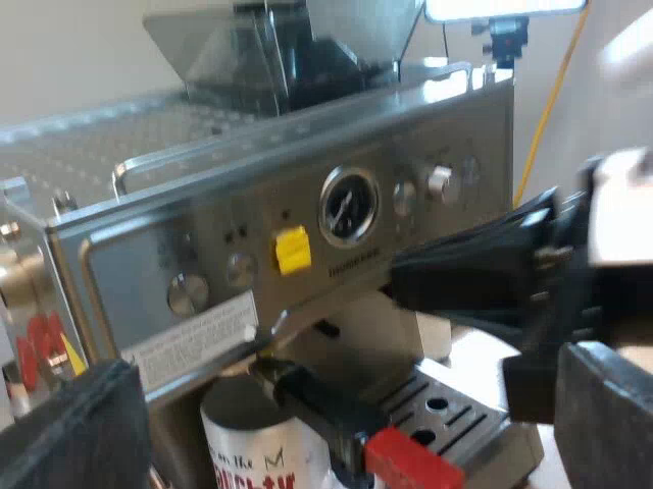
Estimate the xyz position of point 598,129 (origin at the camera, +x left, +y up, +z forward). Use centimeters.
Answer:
(-47.9, 23.7, 113.4)

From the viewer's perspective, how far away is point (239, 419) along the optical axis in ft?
1.290

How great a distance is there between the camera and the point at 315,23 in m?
0.366

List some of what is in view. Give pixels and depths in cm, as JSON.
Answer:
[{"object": "dark handle", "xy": [408, 460], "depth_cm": 28.4}, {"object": "gauge", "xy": [348, 207], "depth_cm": 34.3}, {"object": "panel", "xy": [204, 267], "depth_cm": 28.7}]

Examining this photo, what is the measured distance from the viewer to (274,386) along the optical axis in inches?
13.70

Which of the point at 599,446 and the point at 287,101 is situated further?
the point at 287,101

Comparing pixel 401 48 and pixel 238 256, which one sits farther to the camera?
pixel 401 48

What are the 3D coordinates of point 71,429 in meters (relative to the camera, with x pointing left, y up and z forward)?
(0.039, -0.025, 0.092)

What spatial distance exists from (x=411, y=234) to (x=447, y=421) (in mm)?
201

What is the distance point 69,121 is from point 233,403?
0.216 metres

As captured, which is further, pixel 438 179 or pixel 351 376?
pixel 351 376

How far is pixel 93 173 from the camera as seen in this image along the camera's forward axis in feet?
1.010

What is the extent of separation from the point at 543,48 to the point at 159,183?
1.025 meters

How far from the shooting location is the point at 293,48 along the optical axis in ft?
1.189

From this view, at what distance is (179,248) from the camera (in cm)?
27.5

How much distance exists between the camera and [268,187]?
0.301 m

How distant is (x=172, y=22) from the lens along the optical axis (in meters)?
0.418

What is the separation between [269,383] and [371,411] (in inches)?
2.69
